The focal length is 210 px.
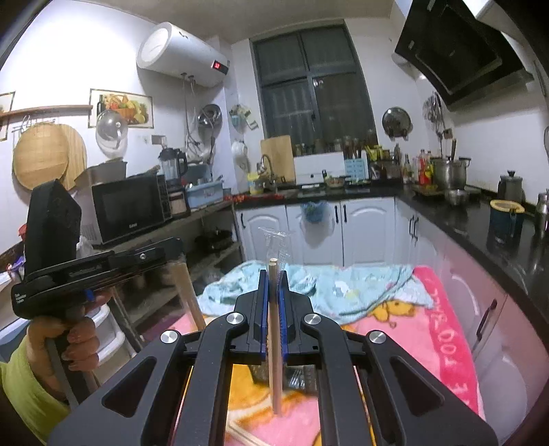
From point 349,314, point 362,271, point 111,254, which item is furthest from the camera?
point 362,271

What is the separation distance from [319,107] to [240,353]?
2281 mm

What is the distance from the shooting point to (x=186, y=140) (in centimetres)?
165.8

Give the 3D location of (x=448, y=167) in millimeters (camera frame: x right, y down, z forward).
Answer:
(953, -311, 808)

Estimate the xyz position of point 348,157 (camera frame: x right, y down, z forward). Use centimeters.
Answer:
(72.4, -63.8, 184.4)

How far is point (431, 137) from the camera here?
138.0 cm

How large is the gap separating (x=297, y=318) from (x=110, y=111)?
5.103 feet

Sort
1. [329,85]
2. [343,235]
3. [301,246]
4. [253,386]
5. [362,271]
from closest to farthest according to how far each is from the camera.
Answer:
[253,386] < [362,271] < [343,235] < [301,246] < [329,85]

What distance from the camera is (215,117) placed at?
171.5cm

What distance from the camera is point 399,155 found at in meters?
1.607

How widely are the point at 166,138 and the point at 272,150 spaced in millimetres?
1035

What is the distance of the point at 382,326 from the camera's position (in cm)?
42.6

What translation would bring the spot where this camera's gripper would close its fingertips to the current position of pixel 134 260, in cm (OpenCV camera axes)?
(-10.9, -0.9, 0.9)

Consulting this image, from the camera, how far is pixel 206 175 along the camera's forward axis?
1.638 meters

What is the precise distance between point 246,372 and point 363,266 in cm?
138.7

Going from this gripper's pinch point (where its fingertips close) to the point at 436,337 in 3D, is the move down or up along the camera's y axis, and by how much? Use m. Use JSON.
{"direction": "down", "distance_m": 0.222}

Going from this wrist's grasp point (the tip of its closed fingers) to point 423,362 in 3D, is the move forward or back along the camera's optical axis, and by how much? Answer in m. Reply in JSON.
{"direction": "forward", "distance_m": 0.146}

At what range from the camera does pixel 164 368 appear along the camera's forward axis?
0.155 feet

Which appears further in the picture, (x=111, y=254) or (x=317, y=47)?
(x=317, y=47)

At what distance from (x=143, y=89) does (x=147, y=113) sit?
0.224 m

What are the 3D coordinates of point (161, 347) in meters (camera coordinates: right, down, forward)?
(-0.039, 0.043, 0.057)

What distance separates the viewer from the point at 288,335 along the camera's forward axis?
72 millimetres

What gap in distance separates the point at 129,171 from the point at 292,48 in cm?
213.5

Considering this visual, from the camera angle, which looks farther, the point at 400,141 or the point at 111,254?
the point at 400,141

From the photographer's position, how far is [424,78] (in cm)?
115.0

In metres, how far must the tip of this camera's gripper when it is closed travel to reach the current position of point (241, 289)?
0.573

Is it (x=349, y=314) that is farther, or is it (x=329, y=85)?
(x=329, y=85)
